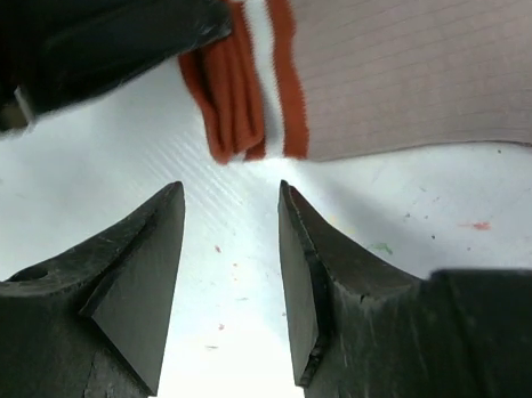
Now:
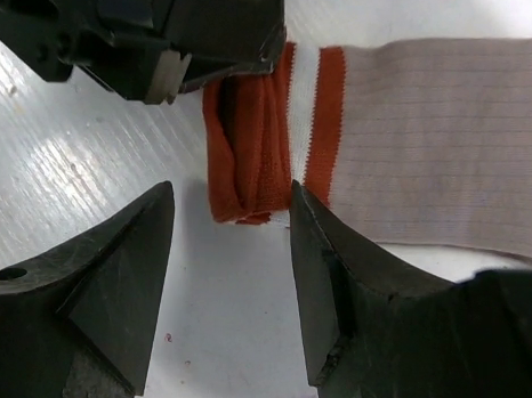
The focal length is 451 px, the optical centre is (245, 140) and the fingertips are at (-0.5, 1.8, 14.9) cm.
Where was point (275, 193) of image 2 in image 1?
[255, 133]
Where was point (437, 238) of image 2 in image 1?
[413, 140]
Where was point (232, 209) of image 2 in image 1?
[219, 154]
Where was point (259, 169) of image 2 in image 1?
[232, 119]
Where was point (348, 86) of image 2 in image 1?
[298, 23]
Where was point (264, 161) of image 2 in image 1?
[237, 111]
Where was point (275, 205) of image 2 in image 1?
[253, 143]
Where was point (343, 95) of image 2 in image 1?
[294, 33]
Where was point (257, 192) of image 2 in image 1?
[233, 137]
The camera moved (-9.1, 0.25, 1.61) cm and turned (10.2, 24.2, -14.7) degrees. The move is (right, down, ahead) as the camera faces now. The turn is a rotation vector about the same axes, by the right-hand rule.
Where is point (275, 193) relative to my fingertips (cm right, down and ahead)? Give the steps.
In image 1: (255, 133)
Lens distortion: small
With the camera's turn undone = (255, 133) rotated by (-10.2, -24.2, 14.7) degrees = (45, 194)
Parallax in x = 45 − 275 = -230 px
Pixels from centre = 45 − 245 = -200 px
Depth = (focal length × move right − pixels from centre × move ahead) / parallax = (451 × (-9.1) − (-200) × 1.61) / (-230) = (-4104.1 − (-322)) / (-230) = -3782.1 / (-230) = 16.4 cm
Right of the camera = (x − centre x) × depth / focal length = (275 − 245) × 16.4 / 451 = 1.1 cm
Down from the camera = (y − centre y) × depth / focal length = (193 − 140) × 16.4 / 451 = 1.9 cm
From the fingertips = (right, down, depth) − fingertips = (1.1, 1.9, 16.4) − (-0.5, 1.8, 14.9) = (1.6, 0.1, 1.5) cm
Would the fingertips close on that exact spot? maybe
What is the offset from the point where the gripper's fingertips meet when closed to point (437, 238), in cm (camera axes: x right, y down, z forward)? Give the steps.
In image 1: (413, 140)
Lens distortion: small
With the camera's turn undone = (413, 140) rotated by (-10.2, -24.2, 14.7) degrees = (203, 236)
Parallax in x = 203 − 437 = -234 px
Pixels from centre = 203 − 245 = -42 px
Depth = (focal length × move right − pixels from centre × move ahead) / parallax = (451 × (-9.1) − (-42) × 1.61) / (-234) = (-4104.1 − (-67.62)) / (-234) = -4036.48 / (-234) = 17.2 cm
Right of the camera = (x − centre x) × depth / focal length = (437 − 245) × 17.2 / 451 = 7.3 cm
Down from the camera = (y − centre y) × depth / focal length = (238 − 140) × 17.2 / 451 = 3.7 cm
From the fingertips = (right, down, depth) − fingertips = (7.3, 3.7, 17.2) − (-0.5, 1.8, 14.9) = (7.8, 1.9, 2.3) cm
Would the fingertips close on that exact spot? no
